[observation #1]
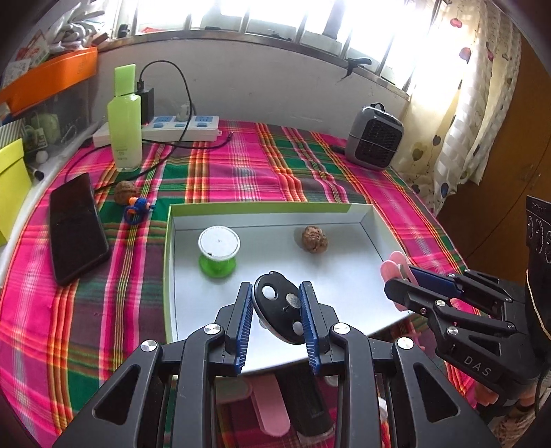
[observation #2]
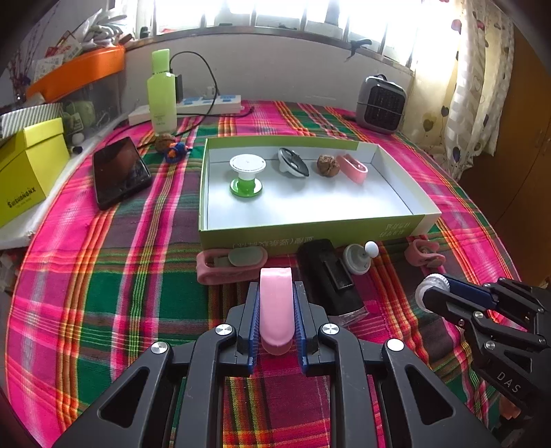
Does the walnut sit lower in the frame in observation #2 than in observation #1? no
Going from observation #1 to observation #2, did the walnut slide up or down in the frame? up
